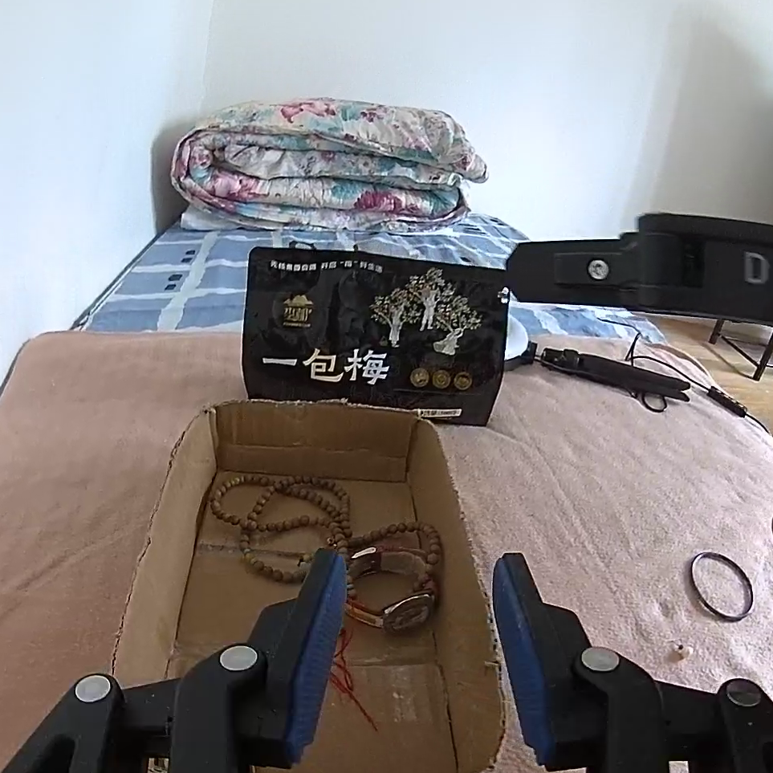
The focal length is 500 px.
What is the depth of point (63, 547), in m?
0.28
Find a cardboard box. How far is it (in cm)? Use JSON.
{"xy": [429, 691], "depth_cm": 25.0}
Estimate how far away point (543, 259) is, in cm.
13.4
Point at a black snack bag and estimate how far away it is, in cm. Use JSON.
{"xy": [335, 325], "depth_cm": 42.0}
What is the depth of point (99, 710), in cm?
6.2
